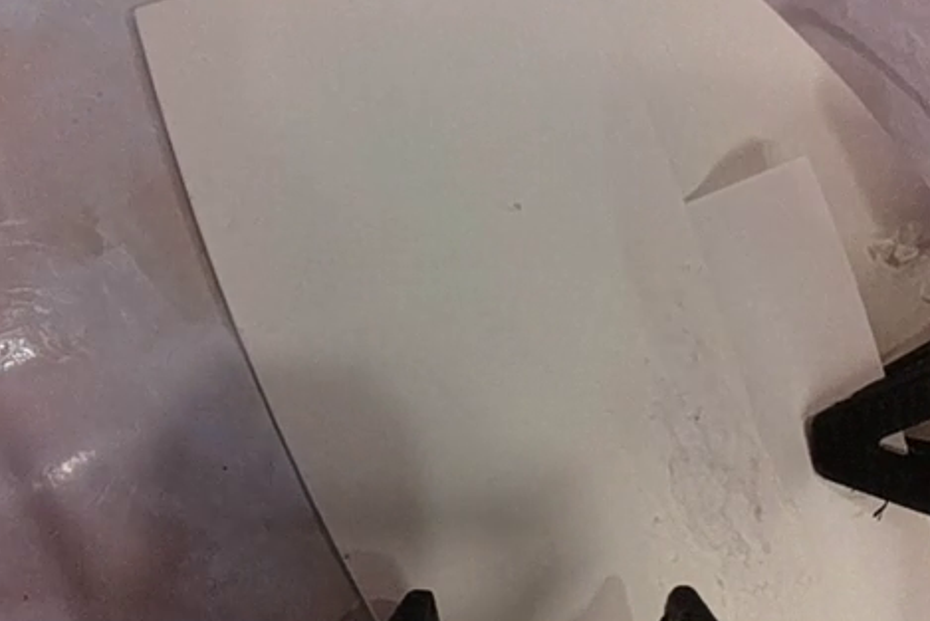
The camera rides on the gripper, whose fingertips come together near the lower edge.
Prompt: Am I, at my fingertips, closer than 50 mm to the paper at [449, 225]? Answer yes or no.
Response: No.

